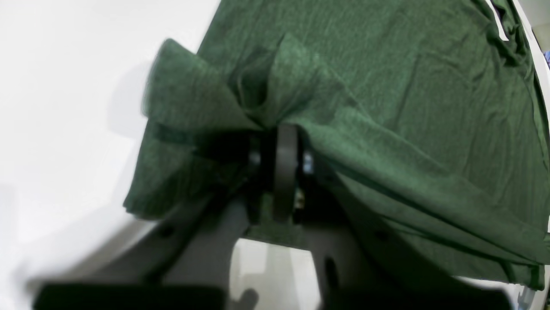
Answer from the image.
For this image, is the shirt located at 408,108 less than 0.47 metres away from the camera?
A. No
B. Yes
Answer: B
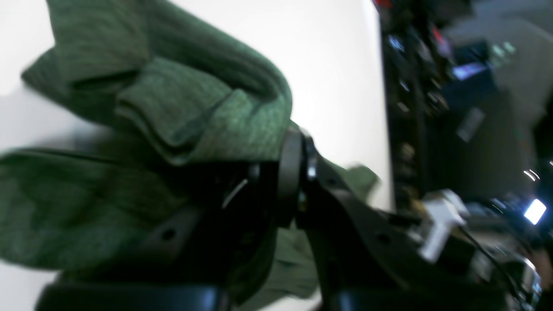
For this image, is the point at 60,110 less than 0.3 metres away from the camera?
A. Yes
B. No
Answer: A
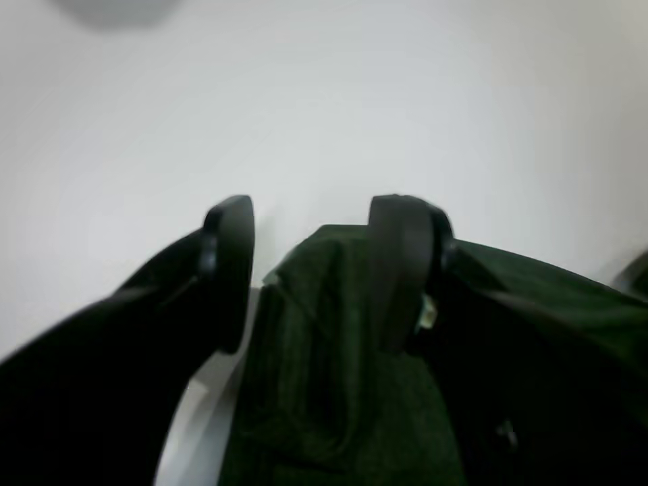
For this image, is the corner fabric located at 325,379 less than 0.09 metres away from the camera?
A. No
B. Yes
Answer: A
